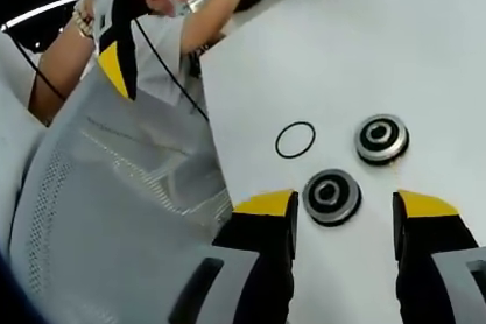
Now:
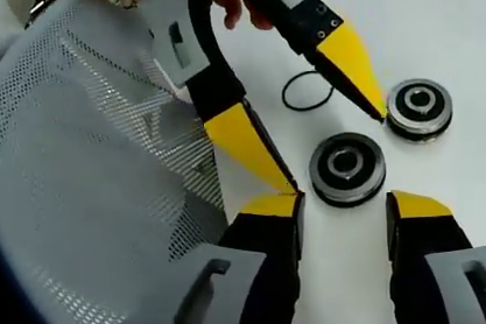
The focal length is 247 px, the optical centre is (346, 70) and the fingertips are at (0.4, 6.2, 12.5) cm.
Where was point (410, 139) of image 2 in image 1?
[376, 165]
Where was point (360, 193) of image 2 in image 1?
[341, 213]
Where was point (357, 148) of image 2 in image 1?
[334, 181]
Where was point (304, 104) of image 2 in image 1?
[294, 151]
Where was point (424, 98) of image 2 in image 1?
[382, 131]
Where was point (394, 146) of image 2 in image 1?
[365, 172]
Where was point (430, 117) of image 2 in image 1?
[389, 144]
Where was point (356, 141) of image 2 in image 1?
[333, 175]
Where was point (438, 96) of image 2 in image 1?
[393, 126]
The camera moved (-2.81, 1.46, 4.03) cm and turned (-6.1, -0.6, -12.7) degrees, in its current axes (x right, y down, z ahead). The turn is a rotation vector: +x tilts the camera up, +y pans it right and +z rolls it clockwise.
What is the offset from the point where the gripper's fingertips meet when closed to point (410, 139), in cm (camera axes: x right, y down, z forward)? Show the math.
In image 1: (376, 165)
Lens distortion: small
Corrected for the turn = (376, 165) rotated by (6.1, 0.6, 12.7) degrees = (359, 140)
Disparity in x = 359 - 410 = -51 px
Pixels from centre = 359 - 346 = 13 px
Depth = (focal length * move right - pixels from centre * move ahead) / disparity = (247 * (-2.81) - 13 * 4.03) / (-51) = (-694.07 - 52.39) / (-51) = -746.46 / (-51) = 14.6 cm
Right of the camera ~ 4.0 cm
Down from the camera ~ 4.3 cm
Offset = (right, down, depth) - fingertips = (4.0, 4.3, 14.6) - (0.4, 6.2, 12.5) = (3.6, -1.9, 2.1) cm
Is that point where the fingertips would close? no
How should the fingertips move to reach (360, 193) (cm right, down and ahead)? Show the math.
In image 1: (341, 213)
Lens distortion: too large to triangulate
Estimated depth ~ 11.5 cm
Right of the camera ~ 0.7 cm
Down from the camera ~ 6.3 cm
Offset = (right, down, depth) - fingertips = (0.7, 6.3, 11.5) - (0.4, 6.2, 12.5) = (0.3, 0.1, -1.0) cm
Is that point where the fingertips would close? yes
